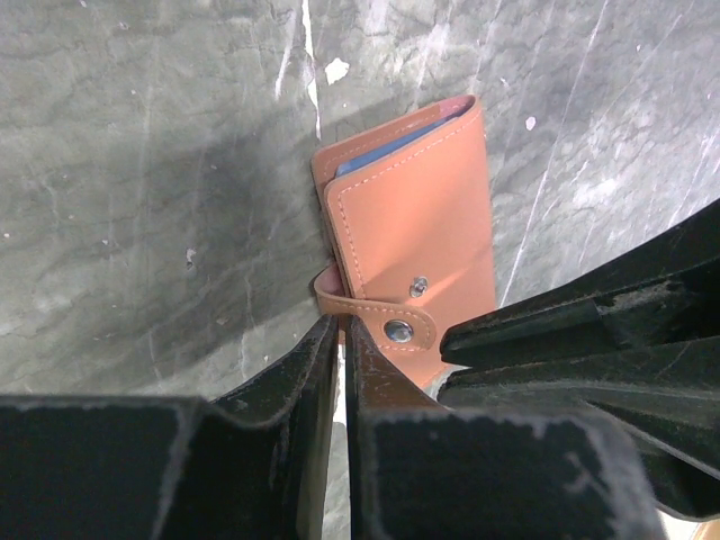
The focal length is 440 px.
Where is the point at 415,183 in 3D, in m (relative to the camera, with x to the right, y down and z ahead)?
(0.019, -0.030, 0.148)

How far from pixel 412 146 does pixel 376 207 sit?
2.3 cm

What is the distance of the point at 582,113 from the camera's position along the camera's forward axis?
0.231 metres

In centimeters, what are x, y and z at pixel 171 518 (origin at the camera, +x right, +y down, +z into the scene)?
(-1.4, 1.8, 3.2)

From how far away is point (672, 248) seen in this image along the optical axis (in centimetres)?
11.5

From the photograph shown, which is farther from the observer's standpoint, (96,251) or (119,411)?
(96,251)

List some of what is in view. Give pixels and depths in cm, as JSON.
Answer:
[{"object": "table", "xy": [135, 169], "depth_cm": 11.5}]

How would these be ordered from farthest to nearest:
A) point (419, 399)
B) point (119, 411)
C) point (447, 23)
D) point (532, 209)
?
point (532, 209), point (447, 23), point (419, 399), point (119, 411)

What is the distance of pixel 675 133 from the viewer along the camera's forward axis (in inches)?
12.29

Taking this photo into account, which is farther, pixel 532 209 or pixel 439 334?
pixel 532 209

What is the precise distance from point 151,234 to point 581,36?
0.211 meters

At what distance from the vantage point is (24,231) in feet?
0.344

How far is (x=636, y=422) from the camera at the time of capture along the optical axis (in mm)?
113

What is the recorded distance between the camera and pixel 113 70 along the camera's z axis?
10.4 cm

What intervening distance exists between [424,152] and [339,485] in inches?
6.50

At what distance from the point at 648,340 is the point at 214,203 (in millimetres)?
133

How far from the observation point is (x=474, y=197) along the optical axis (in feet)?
0.568

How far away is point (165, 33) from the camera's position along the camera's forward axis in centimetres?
10.8
